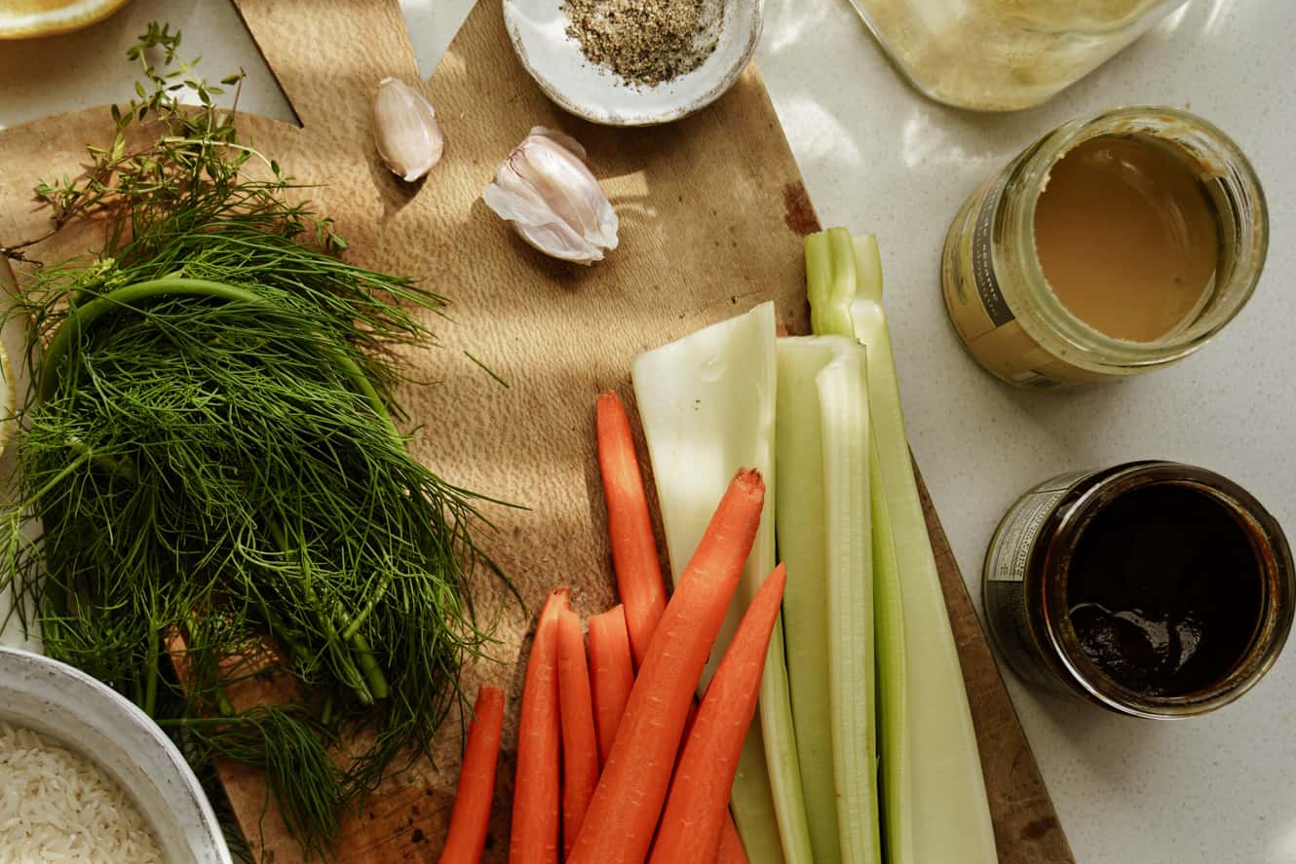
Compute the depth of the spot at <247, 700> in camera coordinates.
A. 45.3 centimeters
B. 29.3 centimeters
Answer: A
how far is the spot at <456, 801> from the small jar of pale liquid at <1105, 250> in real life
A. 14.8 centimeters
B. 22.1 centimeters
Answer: B
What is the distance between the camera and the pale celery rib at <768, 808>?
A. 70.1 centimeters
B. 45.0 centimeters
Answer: B
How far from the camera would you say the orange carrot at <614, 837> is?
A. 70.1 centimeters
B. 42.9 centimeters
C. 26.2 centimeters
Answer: B
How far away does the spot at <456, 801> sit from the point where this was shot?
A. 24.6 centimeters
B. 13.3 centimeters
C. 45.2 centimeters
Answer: C
